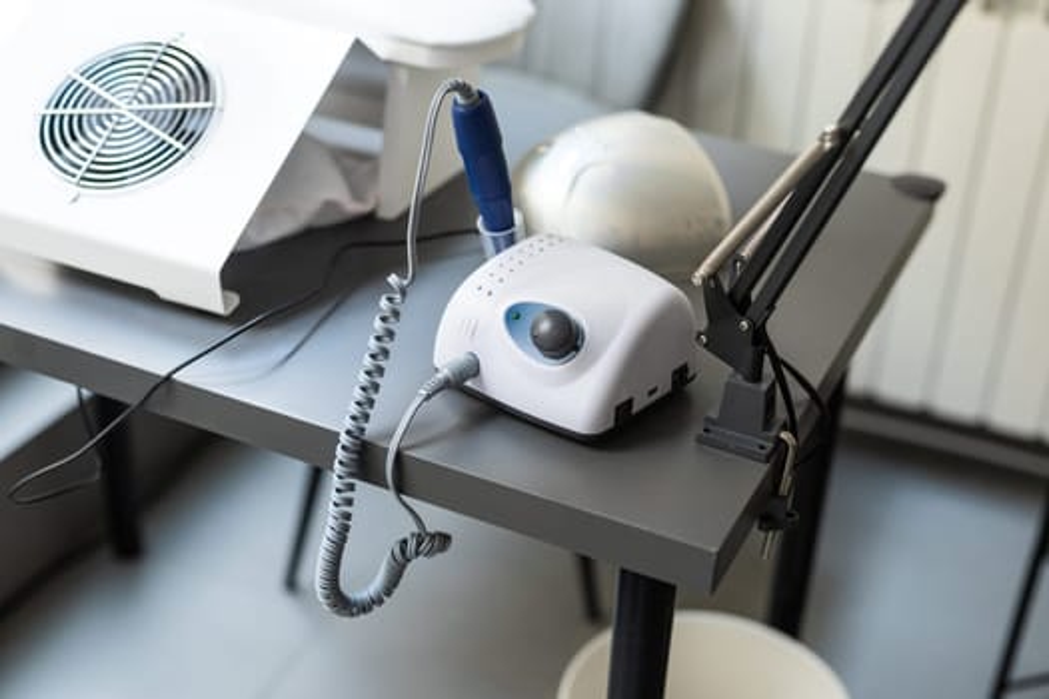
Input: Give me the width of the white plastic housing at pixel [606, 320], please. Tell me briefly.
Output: I'd say 15 cm.
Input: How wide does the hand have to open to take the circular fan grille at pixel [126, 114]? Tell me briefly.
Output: 12 cm, roughly.
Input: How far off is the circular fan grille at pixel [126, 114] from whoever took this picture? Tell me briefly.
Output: I'd say 138 cm.
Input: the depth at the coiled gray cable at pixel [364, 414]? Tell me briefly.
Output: 124 cm, roughly.
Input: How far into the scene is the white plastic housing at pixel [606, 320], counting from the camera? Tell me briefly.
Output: Looks like 124 cm.
